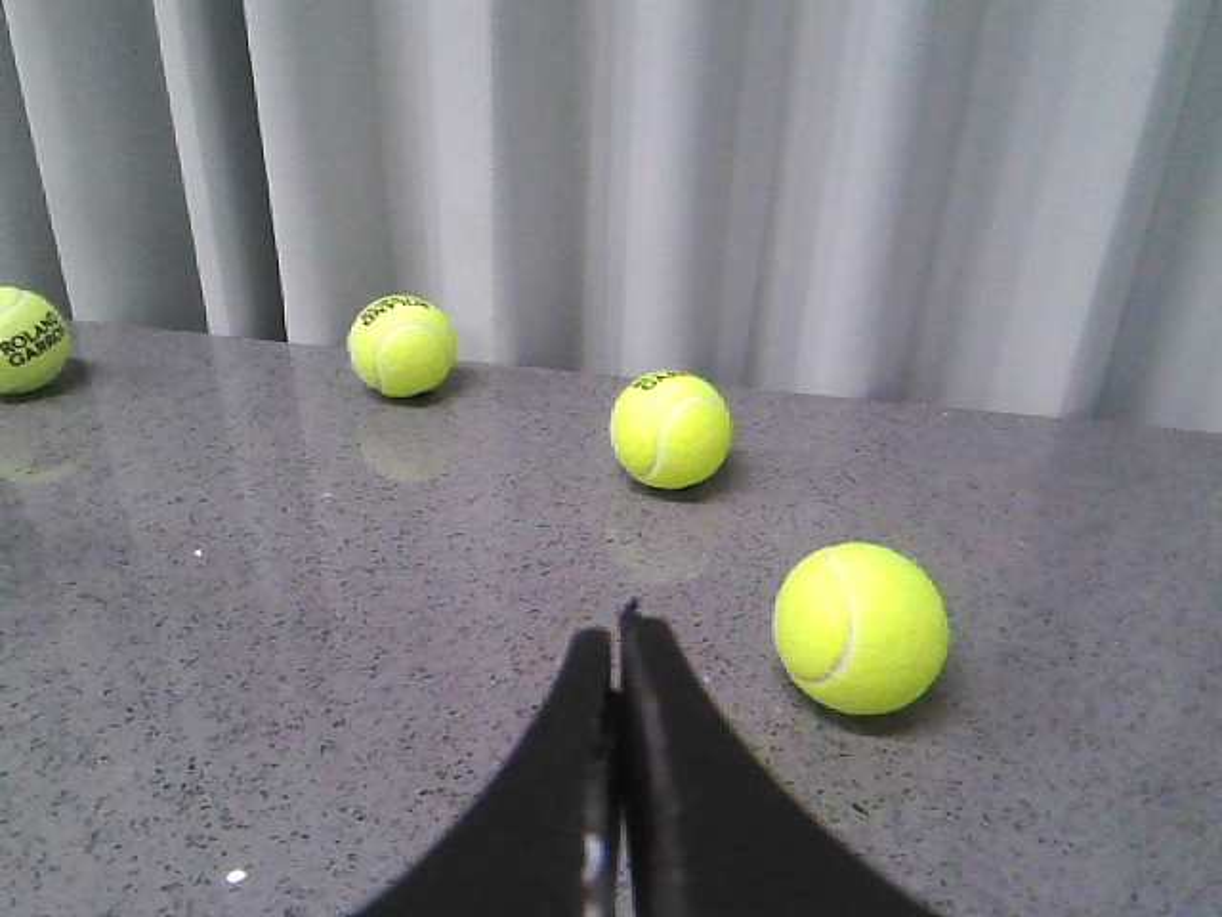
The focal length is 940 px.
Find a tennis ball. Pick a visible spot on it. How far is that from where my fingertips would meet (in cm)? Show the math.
Where the fingertips would meet: pixel (629, 694), depth ≈ 11.7 cm
Tennis ball: pixel (860, 619), depth ≈ 35.0 cm
Ahead = object depth - fingertip depth = 35.0 - 11.7 = 23.3 cm
Right of the fingertips ≈ 9.2 cm
Down from the fingertips ≈ 3.6 cm
Distance = √(ahead² + right² + down²) = √(23.3² + 9.2² + 3.6²) = 25.3 cm
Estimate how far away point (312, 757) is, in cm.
35.1
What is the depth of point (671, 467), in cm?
50.7
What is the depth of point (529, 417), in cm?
61.1
